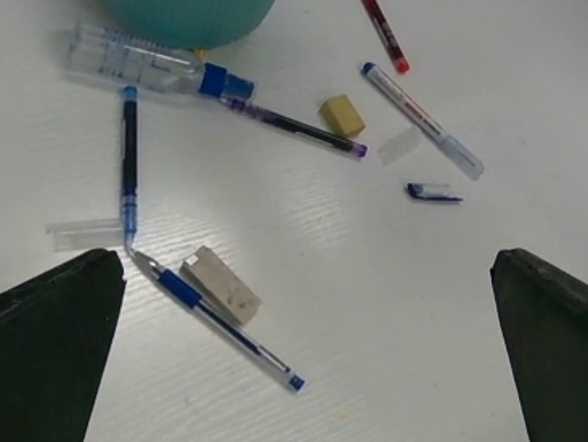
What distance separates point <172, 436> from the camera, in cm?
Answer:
36.8
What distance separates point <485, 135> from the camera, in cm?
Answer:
54.9
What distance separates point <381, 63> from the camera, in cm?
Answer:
54.0
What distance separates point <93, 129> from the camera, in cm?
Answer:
42.6
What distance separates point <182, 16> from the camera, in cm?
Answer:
42.6
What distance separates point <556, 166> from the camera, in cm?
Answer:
56.4
